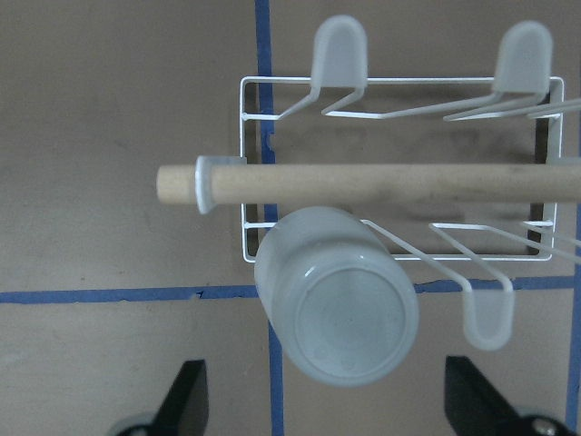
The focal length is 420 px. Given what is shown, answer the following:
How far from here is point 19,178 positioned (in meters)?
0.313

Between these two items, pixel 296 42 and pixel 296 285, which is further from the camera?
pixel 296 42

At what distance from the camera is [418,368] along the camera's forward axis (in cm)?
33.4

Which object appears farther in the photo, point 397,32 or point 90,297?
point 90,297

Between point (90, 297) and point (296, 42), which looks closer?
point (296, 42)

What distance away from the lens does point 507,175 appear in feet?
0.463

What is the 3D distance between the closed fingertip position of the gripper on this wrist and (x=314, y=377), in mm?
7

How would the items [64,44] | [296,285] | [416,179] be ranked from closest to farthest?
[416,179] → [296,285] → [64,44]

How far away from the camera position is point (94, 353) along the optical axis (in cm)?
33.1

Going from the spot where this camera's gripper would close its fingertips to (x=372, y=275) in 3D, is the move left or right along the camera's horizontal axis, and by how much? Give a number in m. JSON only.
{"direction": "right", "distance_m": 0.019}

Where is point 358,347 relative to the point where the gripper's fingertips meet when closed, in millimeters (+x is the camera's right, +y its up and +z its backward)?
(14, 7, -4)

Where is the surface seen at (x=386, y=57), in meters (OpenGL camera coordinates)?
(0.067, 0.115, -0.303)

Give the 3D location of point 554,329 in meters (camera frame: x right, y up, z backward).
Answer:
(0.206, -0.087, -0.331)

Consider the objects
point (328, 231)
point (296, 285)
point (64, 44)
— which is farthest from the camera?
point (64, 44)

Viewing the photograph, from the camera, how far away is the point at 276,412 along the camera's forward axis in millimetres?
339

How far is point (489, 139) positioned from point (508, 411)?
9.60 inches

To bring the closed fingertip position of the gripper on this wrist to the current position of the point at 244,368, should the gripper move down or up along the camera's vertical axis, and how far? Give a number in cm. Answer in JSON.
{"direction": "down", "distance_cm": 6.1}

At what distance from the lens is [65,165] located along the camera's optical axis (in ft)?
1.022

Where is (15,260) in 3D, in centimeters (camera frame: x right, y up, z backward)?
(-21.1, -3.2, -32.1)

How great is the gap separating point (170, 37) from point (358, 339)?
0.249 meters

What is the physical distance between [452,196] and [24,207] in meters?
0.308

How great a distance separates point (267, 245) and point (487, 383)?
0.126m

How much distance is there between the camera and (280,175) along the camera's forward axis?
0.461ft

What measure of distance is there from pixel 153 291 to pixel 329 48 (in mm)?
241

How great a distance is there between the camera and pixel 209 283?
324 mm

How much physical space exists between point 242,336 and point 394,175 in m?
0.229

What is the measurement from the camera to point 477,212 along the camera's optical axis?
0.318 m
